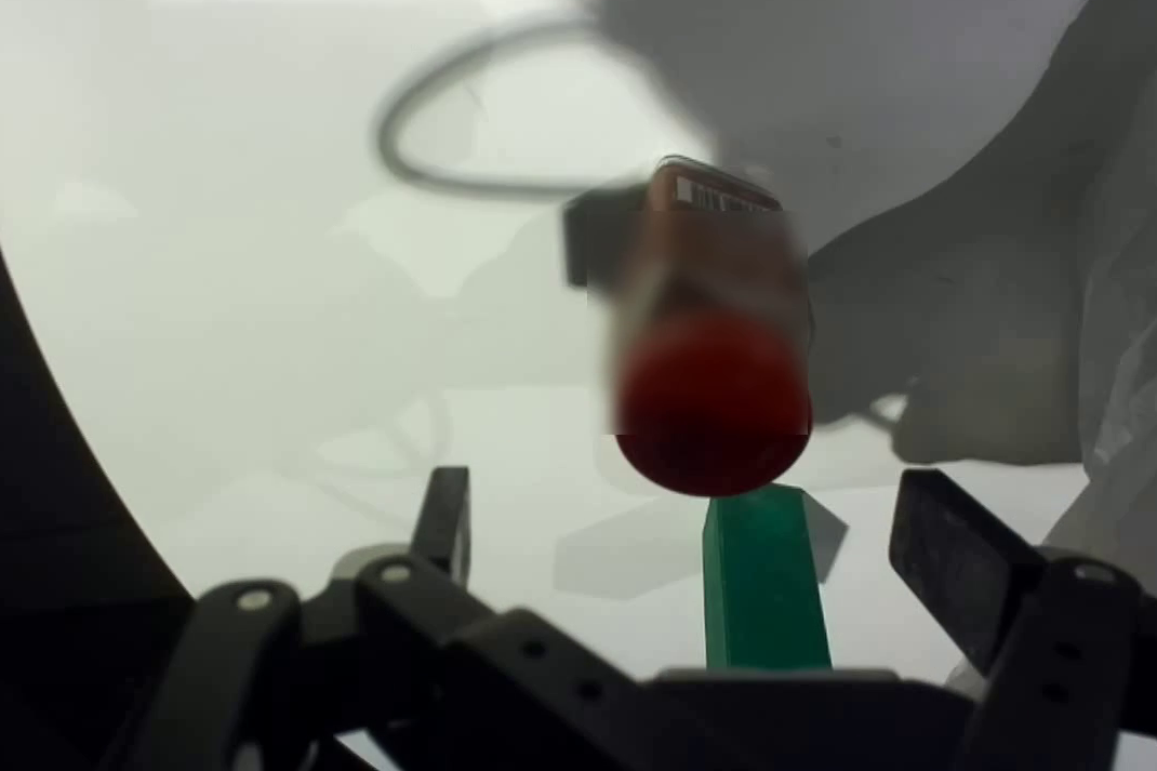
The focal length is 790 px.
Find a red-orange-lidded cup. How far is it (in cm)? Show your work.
Location: (712, 302)
Opposite edges: (614, 327), (811, 327)
Span in the image = 811 − 614 = 197 px
Actual span ≈ 4.7 cm
Distance from the camera = focal length × actual span / span in the image = 790 × 4.7 / 197 = 18.8 cm
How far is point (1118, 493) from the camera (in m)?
0.188
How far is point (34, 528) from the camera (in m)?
1.680
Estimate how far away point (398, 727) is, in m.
0.114
